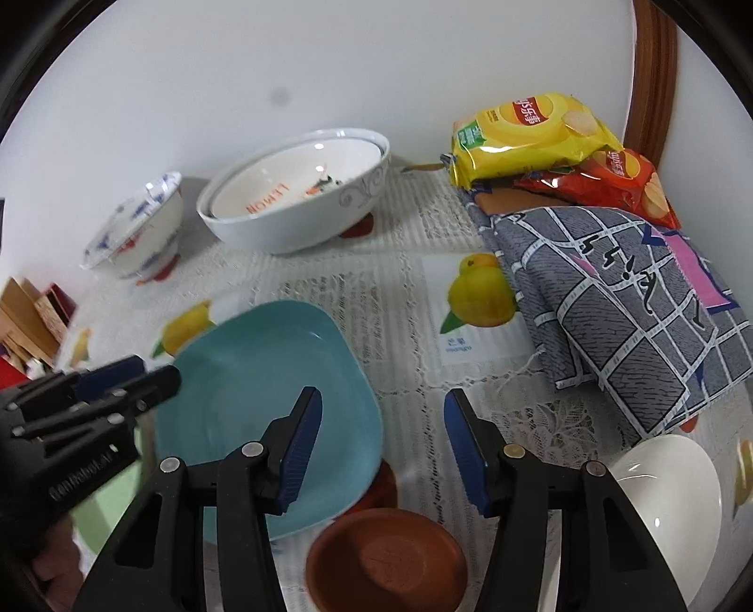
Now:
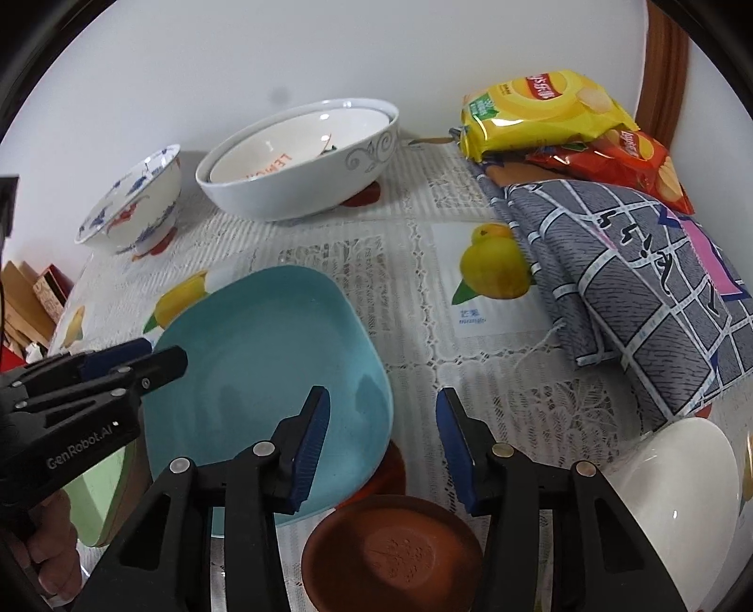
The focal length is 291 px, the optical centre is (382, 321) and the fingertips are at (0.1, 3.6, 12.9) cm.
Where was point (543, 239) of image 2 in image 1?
[525, 269]
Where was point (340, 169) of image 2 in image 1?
[334, 206]
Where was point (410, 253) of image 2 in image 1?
[401, 286]
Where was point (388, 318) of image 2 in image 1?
[381, 347]
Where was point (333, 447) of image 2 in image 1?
[329, 465]
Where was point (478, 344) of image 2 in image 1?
[464, 370]
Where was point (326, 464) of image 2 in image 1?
[323, 480]
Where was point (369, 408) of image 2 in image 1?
[361, 430]
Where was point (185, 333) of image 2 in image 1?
[189, 362]
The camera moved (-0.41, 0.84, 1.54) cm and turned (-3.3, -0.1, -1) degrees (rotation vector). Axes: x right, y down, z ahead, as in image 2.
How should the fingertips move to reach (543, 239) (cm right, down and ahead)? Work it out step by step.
Same point in image 1: (525, 269)
Lens distortion: too large to triangulate
Estimated depth: about 15.1 cm
Right of the camera: about 9.7 cm
Down from the camera: about -4.9 cm
Offset = (right, down, depth) - fingertips = (9.7, -4.9, 15.1) - (0.1, 3.6, 12.9) = (9.6, -8.5, 2.2) cm
Would closing now pinch that exact spot? no
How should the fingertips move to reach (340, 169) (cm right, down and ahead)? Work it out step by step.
Same point in image 1: (334, 206)
Lens distortion: too large to triangulate
Estimated depth: about 17.8 cm
Right of the camera: about -2.9 cm
Down from the camera: about -10.3 cm
Offset = (right, down, depth) - fingertips = (-2.9, -10.3, 17.8) - (0.1, 3.6, 12.9) = (-3.0, -13.9, 4.9) cm
Would closing now pinch that exact spot? no
